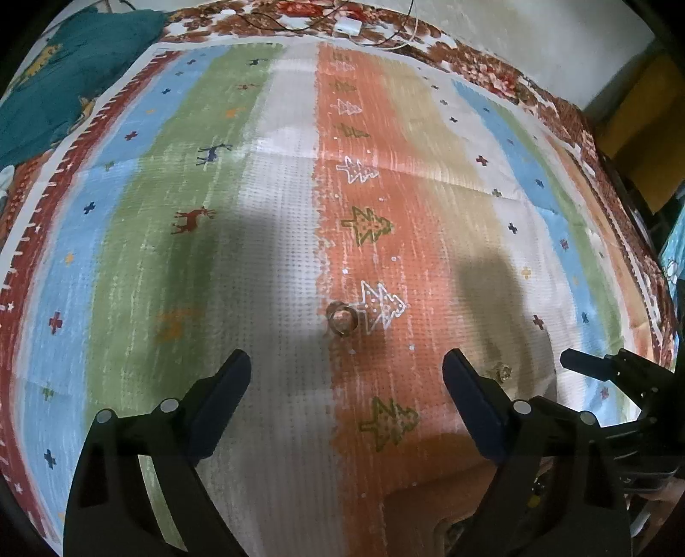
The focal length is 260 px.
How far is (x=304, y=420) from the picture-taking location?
5.63 inches

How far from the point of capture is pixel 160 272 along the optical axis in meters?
0.154

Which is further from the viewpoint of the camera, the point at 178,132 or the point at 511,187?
the point at 511,187

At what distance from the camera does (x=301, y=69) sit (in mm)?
310

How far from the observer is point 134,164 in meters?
0.182

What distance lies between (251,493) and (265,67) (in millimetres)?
504

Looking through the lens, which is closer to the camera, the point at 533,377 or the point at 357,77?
the point at 533,377

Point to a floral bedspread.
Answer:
(492, 72)

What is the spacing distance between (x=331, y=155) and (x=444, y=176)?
0.132 m

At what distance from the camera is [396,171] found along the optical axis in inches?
9.91

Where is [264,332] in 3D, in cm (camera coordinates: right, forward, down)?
(-5.2, 15.9, 3.1)

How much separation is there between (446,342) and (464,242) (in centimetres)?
10.4

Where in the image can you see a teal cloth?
(64, 77)

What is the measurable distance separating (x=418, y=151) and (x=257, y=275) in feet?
0.771

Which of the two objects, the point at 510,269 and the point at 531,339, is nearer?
the point at 531,339

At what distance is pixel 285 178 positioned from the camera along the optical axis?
8.39 inches

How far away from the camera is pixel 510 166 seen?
1.107 ft

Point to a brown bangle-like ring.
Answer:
(342, 318)

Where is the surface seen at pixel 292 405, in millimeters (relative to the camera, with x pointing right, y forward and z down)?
(-33, 145, 74)

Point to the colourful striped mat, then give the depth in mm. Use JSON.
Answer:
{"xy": [278, 193], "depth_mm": 205}

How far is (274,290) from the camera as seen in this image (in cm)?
17.2
